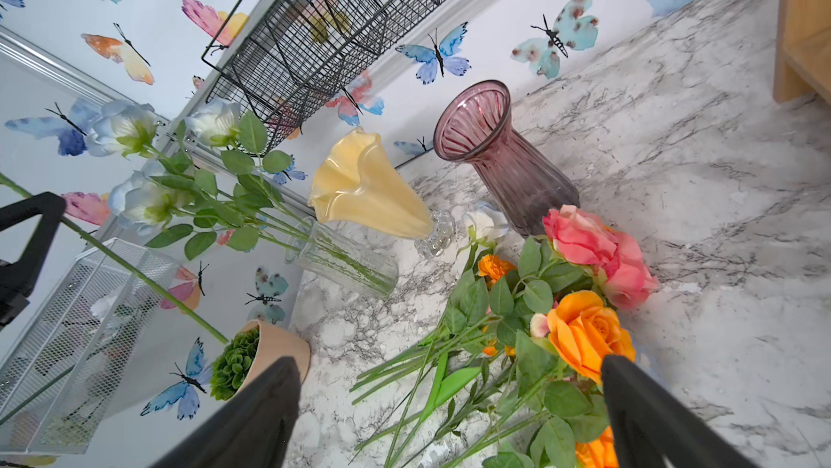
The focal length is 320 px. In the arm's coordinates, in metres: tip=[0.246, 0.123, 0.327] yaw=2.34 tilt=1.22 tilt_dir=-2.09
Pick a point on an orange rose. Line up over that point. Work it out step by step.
Orange rose: pixel (589, 335)
Going straight down, the gripper lands at: (653, 437)
Offset right in the picture ≈ -0.008 m
Offset up in the picture ≈ 0.062 m
Picture right, in the arm's axes = (cos(yaw), sin(yaw)) = (cos(2.34), sin(2.34)) = (-0.696, 0.718)
Picture up, in the arm's axes = (-sin(yaw), cos(yaw)) = (-0.718, -0.696)
Move = offset right × picture right + offset up × picture up = -0.008 × (-0.696, 0.718) + 0.062 × (-0.718, -0.696) = (-0.039, -0.049) m
Target = tip + move = (0.246, 0.123) + (-0.039, -0.049) = (0.207, 0.074) m
Length of the move = √((-0.039)² + (-0.049)²) = 0.063 m
Lined up already (within 0.02 m)? 0.063 ≥ 0.02, so no
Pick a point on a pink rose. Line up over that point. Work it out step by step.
Pink rose: pixel (582, 239)
Going straight down, the gripper lands at: (653, 437)
Offset right in the picture ≈ 0.005 m (measured parallel to the ground, though from here the point appears left of the landing spot)
Offset up in the picture ≈ 0.154 m
Picture right, in the arm's axes = (cos(yaw), sin(yaw)) = (cos(2.34), sin(2.34)) = (-0.696, 0.718)
Picture up, in the arm's axes = (-sin(yaw), cos(yaw)) = (-0.718, -0.696)
Move = offset right × picture right + offset up × picture up = 0.005 × (-0.696, 0.718) + 0.154 × (-0.718, -0.696) = (-0.114, -0.104) m
Target = tip + move = (0.246, 0.123) + (-0.114, -0.104) = (0.132, 0.019) m
Length of the move = √((-0.114)² + (-0.104)²) = 0.154 m
Lined up already (within 0.02 m)? 0.154 ≥ 0.02, so no
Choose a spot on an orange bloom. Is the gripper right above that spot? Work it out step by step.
Orange bloom: pixel (498, 265)
Going straight down, the gripper lands at: (653, 437)
Offset right in the picture ≈ -0.123 m
Offset up in the picture ≈ 0.185 m
Picture right, in the arm's axes = (cos(yaw), sin(yaw)) = (cos(2.34), sin(2.34)) = (-0.696, 0.718)
Picture up, in the arm's axes = (-sin(yaw), cos(yaw)) = (-0.718, -0.696)
Move = offset right × picture right + offset up × picture up = -0.123 × (-0.696, 0.718) + 0.185 × (-0.718, -0.696) = (-0.047, -0.217) m
Target = tip + move = (0.246, 0.123) + (-0.047, -0.217) = (0.199, -0.094) m
Length of the move = √((-0.047)² + (-0.217)²) = 0.222 m
Lined up (within 0.02 m)? 0.222 ≥ 0.02, so no
